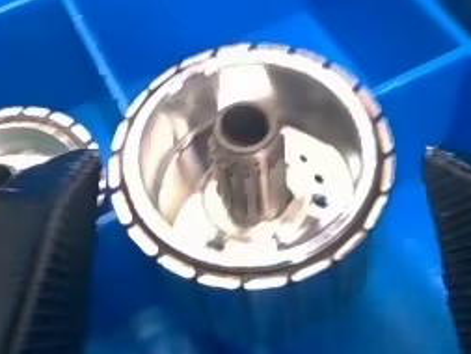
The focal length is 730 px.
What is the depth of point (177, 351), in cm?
13.0
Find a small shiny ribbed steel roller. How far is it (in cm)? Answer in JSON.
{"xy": [252, 164], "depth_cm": 10.0}
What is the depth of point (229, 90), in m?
0.113
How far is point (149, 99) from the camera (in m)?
0.112
